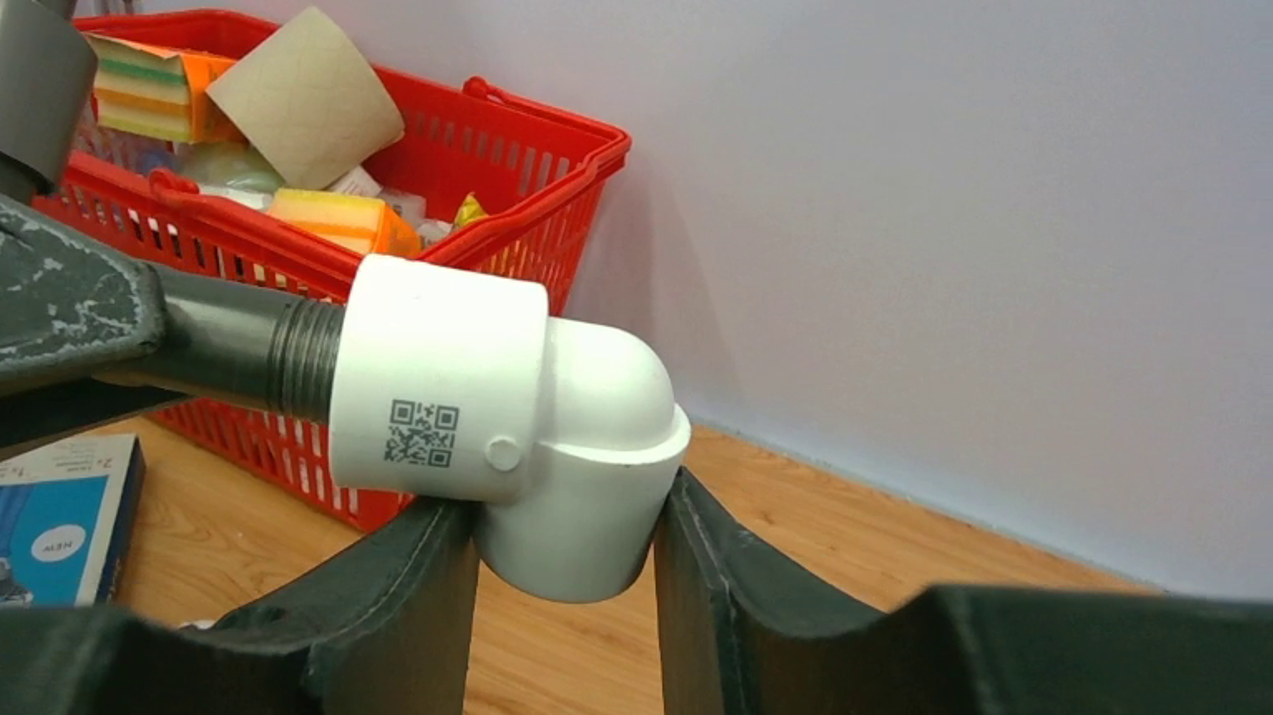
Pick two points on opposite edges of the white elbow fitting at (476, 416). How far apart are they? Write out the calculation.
Actual size ≈ 5.6 cm
Opposite edges: (337, 364), (668, 489)
Size in pixels = √((668 − 337)² + (489 − 364)²) = 354 px
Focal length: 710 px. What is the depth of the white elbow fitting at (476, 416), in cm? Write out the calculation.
Depth = focal length × actual size / size in pixels = 710 × 5.6 / 354 = 11.2 cm
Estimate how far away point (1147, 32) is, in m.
0.439
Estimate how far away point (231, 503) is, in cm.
51.4
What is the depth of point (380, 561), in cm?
9.2
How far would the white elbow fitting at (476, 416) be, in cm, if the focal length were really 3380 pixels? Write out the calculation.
Depth = focal length × actual size / size in pixels = 3380 × 5.6 / 354 = 53.5 cm
